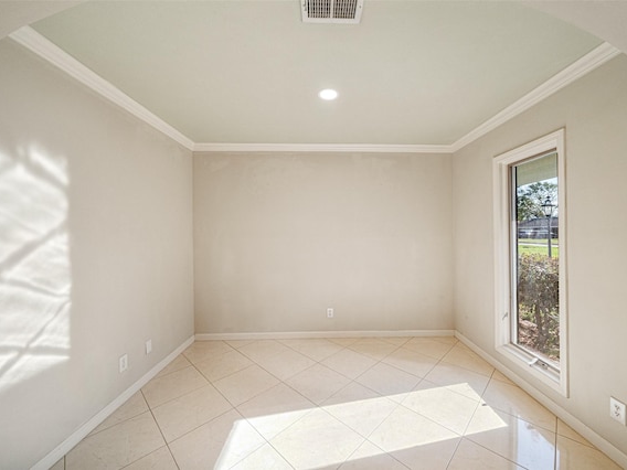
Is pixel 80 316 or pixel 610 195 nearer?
pixel 610 195

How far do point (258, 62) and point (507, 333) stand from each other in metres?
3.21

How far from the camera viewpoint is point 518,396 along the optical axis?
6.96 feet

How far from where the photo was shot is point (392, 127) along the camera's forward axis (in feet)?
9.04

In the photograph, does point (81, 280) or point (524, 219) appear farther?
point (524, 219)

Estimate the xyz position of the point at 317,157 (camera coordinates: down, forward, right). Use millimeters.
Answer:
(-1004, 3436, 64)

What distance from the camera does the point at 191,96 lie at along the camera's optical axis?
7.25ft

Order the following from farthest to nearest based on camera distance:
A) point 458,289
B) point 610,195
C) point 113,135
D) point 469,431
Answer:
point 458,289, point 113,135, point 469,431, point 610,195

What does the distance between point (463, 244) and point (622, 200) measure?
1.72 metres

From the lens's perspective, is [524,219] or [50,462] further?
[524,219]

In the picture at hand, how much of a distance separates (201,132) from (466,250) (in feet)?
11.0

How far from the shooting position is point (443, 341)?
10.6 ft

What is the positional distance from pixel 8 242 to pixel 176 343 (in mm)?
2001

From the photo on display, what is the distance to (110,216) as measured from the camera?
215 cm

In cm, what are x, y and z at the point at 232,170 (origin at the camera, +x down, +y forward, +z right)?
(-82, 344, -101)

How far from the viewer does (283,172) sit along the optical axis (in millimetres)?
3440

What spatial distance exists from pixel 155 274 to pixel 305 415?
6.25ft

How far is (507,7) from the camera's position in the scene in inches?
48.9

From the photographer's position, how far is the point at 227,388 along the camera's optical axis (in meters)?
2.42

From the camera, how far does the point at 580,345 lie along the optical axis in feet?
5.59

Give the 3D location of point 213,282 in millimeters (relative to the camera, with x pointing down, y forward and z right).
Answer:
(613, 3469, -1257)

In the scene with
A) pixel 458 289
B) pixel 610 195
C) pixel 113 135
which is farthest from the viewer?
pixel 458 289

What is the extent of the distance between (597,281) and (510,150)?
130 cm
